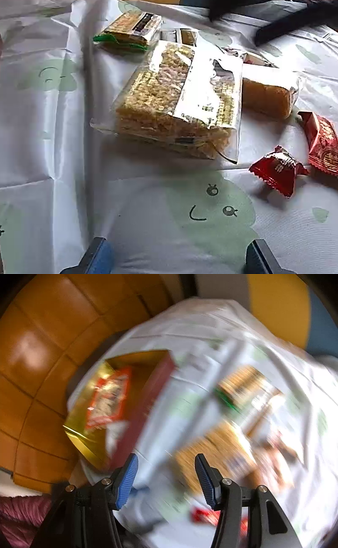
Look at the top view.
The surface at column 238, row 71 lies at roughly 19.8 centimeters from the camera.
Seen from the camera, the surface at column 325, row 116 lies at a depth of 25.2 centimeters.
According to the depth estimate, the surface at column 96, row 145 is 16.3 centimeters from the camera.
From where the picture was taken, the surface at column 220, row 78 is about 18.8 centimeters away.
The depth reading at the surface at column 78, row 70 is 23.3 centimeters.
